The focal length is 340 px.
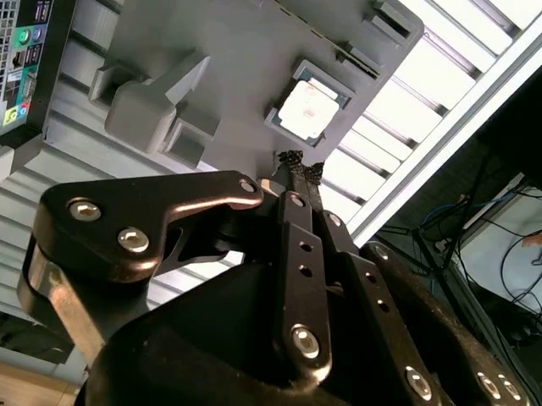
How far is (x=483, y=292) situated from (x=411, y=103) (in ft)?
5.104

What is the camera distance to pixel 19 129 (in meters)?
0.297

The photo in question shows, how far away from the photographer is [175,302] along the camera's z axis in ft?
0.226

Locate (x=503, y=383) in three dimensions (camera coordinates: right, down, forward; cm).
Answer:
(5.7, 4.4, 8.1)

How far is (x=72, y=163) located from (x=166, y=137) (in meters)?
0.135

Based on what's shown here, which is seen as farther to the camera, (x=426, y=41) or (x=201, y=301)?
(x=426, y=41)

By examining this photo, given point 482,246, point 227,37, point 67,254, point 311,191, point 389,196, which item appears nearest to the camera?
point 67,254

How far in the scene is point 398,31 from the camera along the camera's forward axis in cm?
25.9

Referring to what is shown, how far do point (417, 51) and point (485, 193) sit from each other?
1.130 metres

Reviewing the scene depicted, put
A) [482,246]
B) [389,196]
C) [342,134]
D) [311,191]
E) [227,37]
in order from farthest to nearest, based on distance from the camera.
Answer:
1. [482,246]
2. [389,196]
3. [342,134]
4. [227,37]
5. [311,191]

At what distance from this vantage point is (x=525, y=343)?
1.702 m

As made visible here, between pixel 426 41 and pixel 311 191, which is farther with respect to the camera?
pixel 426 41

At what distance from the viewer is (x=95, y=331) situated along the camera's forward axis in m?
0.063

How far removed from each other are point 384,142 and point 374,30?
0.346 ft

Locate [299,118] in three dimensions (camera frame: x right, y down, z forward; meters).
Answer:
(0.027, -0.074, 0.300)

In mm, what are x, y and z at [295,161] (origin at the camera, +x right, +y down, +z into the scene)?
(13, -20, 167)

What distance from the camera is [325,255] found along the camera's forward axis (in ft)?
0.365

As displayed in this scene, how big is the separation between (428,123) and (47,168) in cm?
39.3

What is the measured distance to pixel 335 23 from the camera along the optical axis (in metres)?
0.272

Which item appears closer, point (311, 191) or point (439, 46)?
point (311, 191)

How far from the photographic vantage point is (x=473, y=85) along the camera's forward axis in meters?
0.303

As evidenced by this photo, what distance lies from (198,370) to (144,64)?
0.295 metres

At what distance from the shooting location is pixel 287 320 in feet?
0.219
